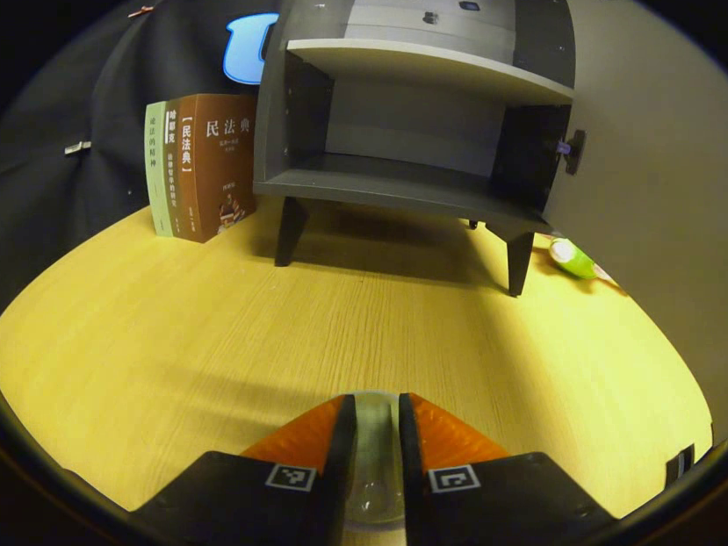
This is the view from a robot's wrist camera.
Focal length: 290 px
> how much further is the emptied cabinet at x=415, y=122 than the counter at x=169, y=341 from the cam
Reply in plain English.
The front-to-back separation from the counter at x=169, y=341 back to the emptied cabinet at x=415, y=122 is 20.4 cm.
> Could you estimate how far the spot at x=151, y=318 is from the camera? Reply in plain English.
The spot at x=151, y=318 lies at roughly 25.8 cm from the camera.
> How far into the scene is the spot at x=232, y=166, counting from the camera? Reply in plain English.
The spot at x=232, y=166 appears at a camera distance of 42.1 cm.
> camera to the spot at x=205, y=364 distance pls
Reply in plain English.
The range from the camera to the spot at x=205, y=364 is 22.5 cm.
